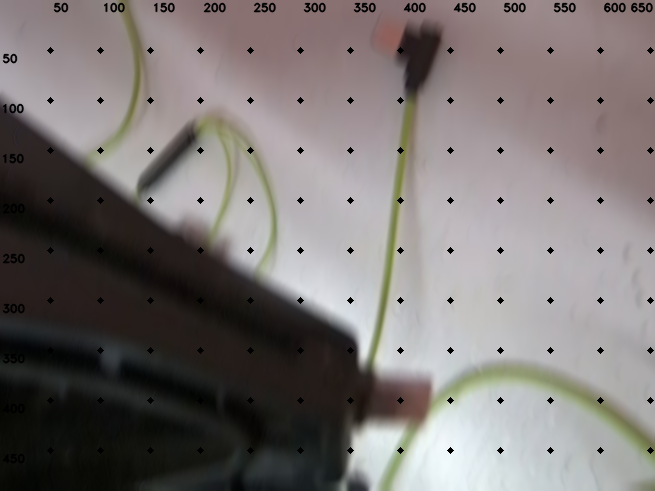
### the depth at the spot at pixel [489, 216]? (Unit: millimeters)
178 millimeters

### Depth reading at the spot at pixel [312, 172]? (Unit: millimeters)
209 millimeters

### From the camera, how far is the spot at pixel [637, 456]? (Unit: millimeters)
166 millimeters

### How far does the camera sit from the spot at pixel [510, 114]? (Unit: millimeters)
172 millimeters

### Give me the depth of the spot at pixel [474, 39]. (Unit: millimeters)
175 millimeters

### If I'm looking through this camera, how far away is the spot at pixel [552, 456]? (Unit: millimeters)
177 millimeters

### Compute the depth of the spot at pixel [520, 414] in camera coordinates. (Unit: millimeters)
181 millimeters

